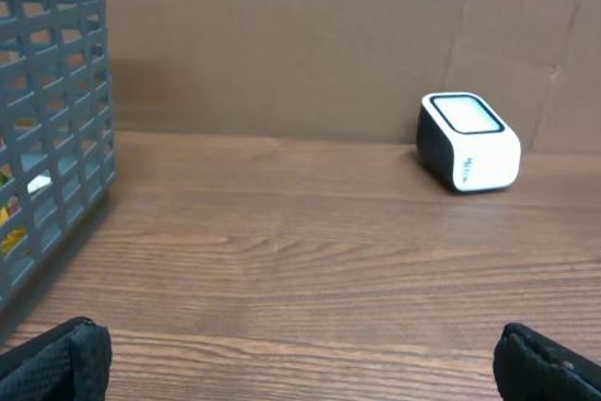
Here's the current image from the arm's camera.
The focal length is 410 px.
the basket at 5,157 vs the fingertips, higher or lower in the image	higher
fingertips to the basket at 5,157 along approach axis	16.2 centimeters
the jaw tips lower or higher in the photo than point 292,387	higher
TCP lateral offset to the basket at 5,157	17.7 centimeters to the left
